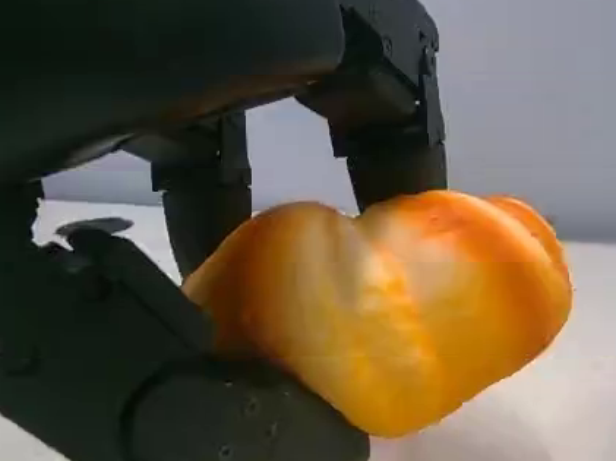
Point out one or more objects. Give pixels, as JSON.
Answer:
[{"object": "roll", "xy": [388, 305]}]

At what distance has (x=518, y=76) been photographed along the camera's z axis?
365 mm

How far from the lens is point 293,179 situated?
45.4cm

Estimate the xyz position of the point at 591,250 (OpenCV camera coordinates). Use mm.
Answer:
(190, 14, 371)

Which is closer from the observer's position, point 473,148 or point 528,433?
point 528,433

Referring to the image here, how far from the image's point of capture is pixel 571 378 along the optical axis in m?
0.234

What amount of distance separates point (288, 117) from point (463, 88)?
0.431 feet

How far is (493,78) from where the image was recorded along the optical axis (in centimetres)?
37.1

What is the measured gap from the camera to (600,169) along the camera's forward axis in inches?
14.54

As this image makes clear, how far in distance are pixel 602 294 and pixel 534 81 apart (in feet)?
0.478

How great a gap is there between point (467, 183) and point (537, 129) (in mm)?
61

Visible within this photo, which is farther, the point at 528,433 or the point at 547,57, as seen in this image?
the point at 547,57

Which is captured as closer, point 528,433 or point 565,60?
point 528,433

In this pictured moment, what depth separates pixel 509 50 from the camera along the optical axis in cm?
36.1

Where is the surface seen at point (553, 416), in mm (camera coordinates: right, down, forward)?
(92, 70, 210)

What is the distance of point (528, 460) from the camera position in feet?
0.618

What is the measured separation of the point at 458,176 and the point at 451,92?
60mm

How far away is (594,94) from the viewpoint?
35.3cm
